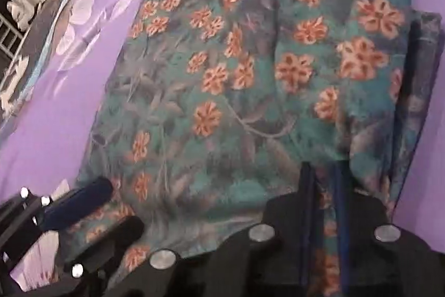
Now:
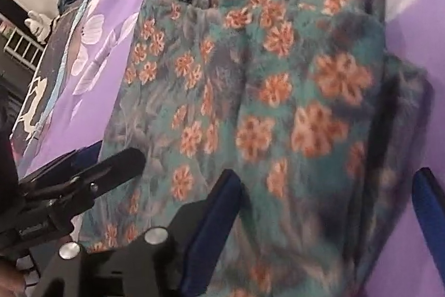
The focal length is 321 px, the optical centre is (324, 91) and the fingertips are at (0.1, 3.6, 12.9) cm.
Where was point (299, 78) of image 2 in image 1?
[335, 20]
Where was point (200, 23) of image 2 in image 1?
out of view
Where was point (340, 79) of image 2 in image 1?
[378, 18]
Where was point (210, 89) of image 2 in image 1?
[239, 33]
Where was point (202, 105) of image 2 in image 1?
[226, 49]
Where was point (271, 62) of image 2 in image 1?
[302, 10]
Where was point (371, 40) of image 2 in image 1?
out of view
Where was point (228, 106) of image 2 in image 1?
[264, 44]
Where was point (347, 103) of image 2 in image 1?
[385, 37]
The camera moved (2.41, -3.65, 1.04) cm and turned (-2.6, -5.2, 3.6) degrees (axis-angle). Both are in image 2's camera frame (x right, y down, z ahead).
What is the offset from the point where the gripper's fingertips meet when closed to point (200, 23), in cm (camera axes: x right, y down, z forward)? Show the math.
Same point in image 1: out of view, so can't triangulate
Depth ≈ 19.8 cm
Right of the camera ≈ -8.3 cm
Down from the camera ≈ -4.5 cm
Offset = (right, down, depth) - fingertips = (-8.3, -4.5, 19.8) - (0.1, 3.6, 12.9) = (-8.4, -8.1, 6.9) cm
Between the fingers? no
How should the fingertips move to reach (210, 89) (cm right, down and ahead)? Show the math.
Same point in image 1: (239, 33)
Lens distortion: small
Without the rotation = (239, 33) rotated by (2.6, 5.2, -3.6) degrees = (265, 24)
Parallax in y = 24 - 89 = -65 px
Pixels from centre = 24 - 91 = -67 px
Depth = (focal length × move down - pixels from centre × move ahead) / parallax = (321 × (-3.65) - (-67) × 1.04) / (-65) = (-1171.65 - (-69.68)) / (-65) = -1101.97 / (-65) = 17.0 cm
Right of the camera ≈ -6.3 cm
Down from the camera ≈ -0.2 cm
Offset = (right, down, depth) - fingertips = (-6.3, -0.2, 17.0) - (0.1, 3.6, 12.9) = (-6.4, -3.8, 4.1) cm
Between the fingers? no
